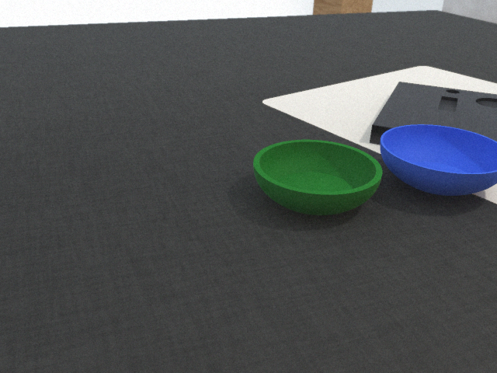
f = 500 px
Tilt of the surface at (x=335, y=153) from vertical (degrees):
14°
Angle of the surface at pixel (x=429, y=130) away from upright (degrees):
7°
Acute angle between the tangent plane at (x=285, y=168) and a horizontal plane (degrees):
47°
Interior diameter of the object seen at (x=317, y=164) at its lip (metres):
0.073 metres
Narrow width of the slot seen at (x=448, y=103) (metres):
0.014 metres
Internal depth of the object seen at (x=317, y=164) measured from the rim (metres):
0.019 metres
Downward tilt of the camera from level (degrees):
28°
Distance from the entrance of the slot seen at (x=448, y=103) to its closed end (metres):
0.003 metres
